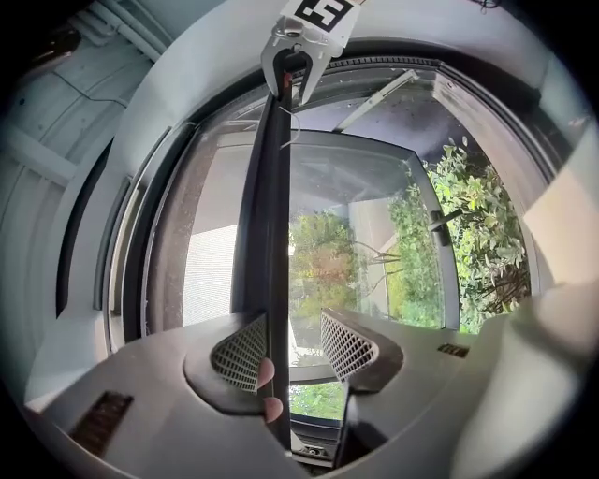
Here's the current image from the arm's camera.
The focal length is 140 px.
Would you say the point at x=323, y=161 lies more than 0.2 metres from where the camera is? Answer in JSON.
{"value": true}
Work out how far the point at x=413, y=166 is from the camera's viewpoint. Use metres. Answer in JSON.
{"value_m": 0.44}
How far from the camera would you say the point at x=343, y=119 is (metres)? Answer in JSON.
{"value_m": 0.37}
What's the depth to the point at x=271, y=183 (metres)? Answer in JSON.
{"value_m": 0.13}
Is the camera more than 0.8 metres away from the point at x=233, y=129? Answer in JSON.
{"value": false}
